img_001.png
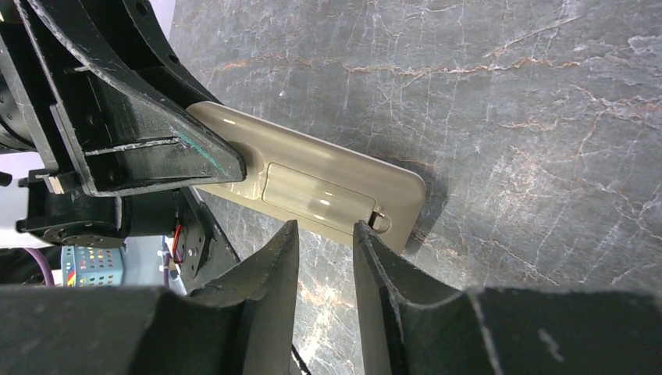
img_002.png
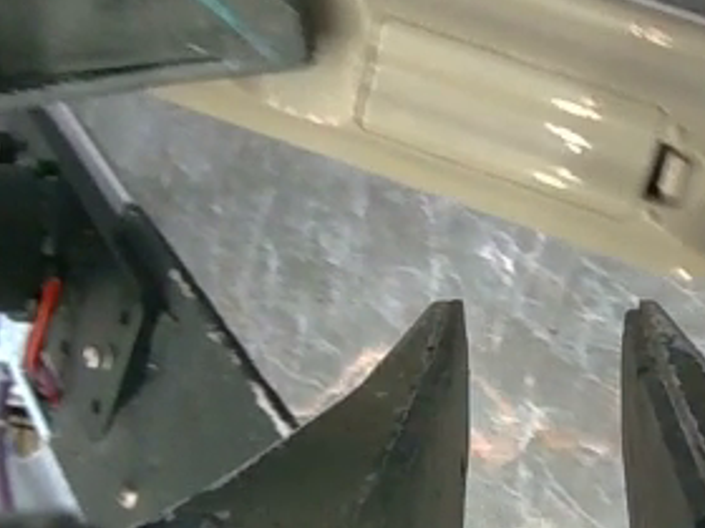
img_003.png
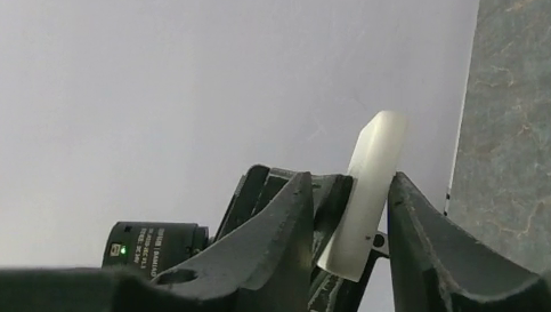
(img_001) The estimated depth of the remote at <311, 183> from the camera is 16.5 centimeters.
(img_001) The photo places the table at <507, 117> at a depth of 14.7 centimeters.
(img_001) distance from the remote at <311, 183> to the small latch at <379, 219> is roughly 3.7 centimeters
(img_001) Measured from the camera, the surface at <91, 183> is 17.0 centimeters away.
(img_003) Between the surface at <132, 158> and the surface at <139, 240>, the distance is 49.3 centimeters.
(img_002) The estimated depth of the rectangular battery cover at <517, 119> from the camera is 19.5 centimeters.
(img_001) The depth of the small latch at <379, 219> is 16.4 centimeters.
